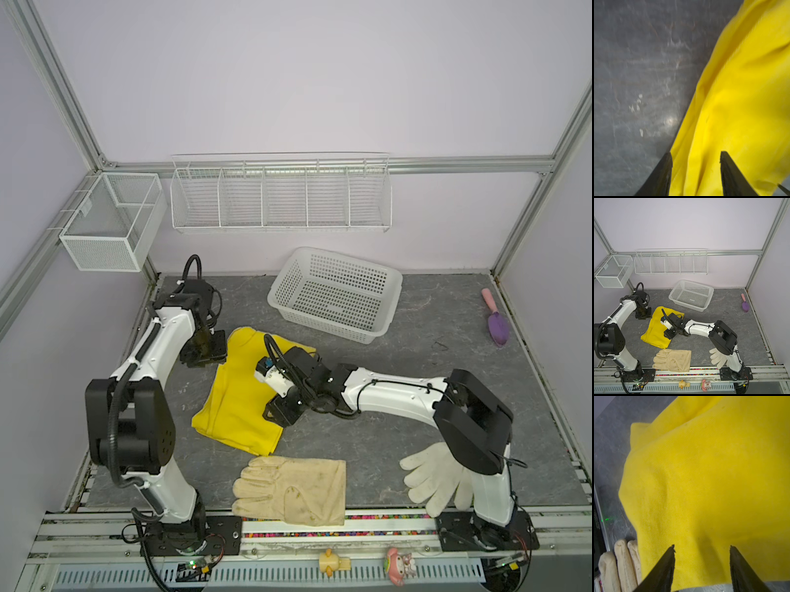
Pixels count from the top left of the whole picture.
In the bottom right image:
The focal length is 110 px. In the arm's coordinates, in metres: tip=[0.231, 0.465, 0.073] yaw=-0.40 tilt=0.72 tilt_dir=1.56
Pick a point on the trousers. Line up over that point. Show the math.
Trousers: at (738, 477)
Where the gripper would land: (708, 546)
Offset right in the picture ≈ 0.035 m
Offset up in the picture ≈ 0.070 m
Picture right, in the arm's axes = (cos(yaw), sin(yaw)) = (cos(-0.40), sin(-0.40)) = (0.921, -0.389)
Picture up, in the arm's axes = (-sin(yaw), cos(yaw)) = (0.389, 0.921)
Move = offset right × picture right + offset up × picture up = 0.035 × (0.921, -0.389) + 0.070 × (0.389, 0.921) = (0.059, 0.051) m
Target = tip + move = (0.231, 0.465) + (0.059, 0.051) = (0.290, 0.516) m
Length of the move = √(0.059² + 0.051²) = 0.078 m
Lined up before moving (within 0.02 m)? 0.078 ≥ 0.02, so no
